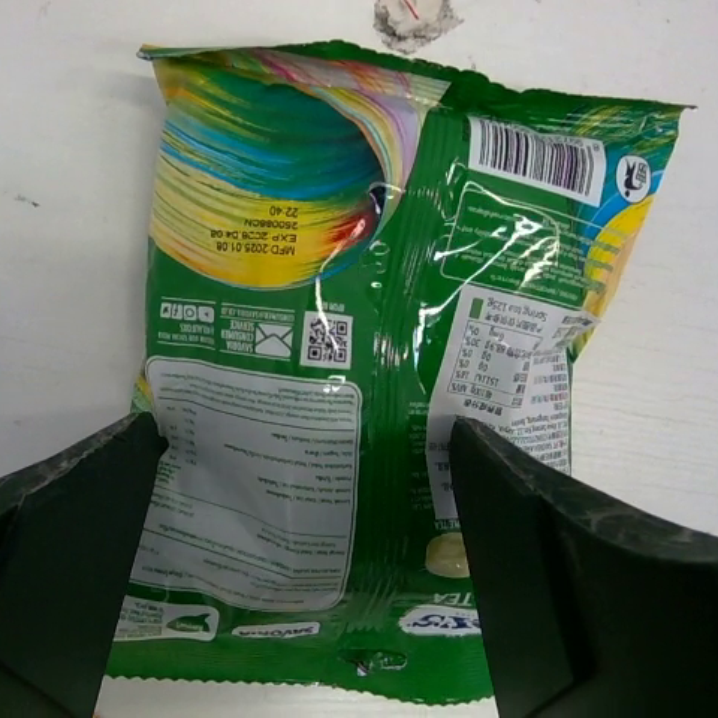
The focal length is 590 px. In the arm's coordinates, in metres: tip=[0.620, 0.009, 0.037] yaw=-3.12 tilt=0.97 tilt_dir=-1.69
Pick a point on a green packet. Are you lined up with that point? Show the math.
Green packet: pixel (391, 238)
Going straight down, the gripper lands at: (301, 430)
Error right in the picture ≈ 0.014 m
Error up in the picture ≈ 0.042 m
Picture right, in the arm's axes = (cos(yaw), sin(yaw)) = (cos(-3.12), sin(-3.12)) = (-1.000, -0.022)
Picture up, in the arm's axes = (-sin(yaw), cos(yaw)) = (0.022, -1.000)
Move = error right × picture right + error up × picture up = 0.014 × (-1.000, -0.022) + 0.042 × (0.022, -1.000) = (-0.013, -0.042) m
New position = tip + move = (0.620, 0.009) + (-0.013, -0.042) = (0.607, -0.033) m
Distance to move = √((-0.013)² + (-0.042)²) = 0.044 m
Lined up (within 0.02 m)? 0.044 ≥ 0.02, so no
